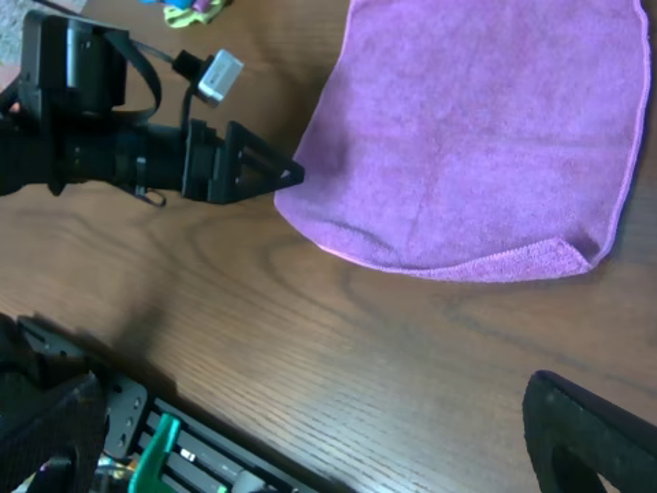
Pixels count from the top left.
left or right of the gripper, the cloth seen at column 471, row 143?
Right!
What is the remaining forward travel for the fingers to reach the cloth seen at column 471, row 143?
I'd say 31.0 cm.
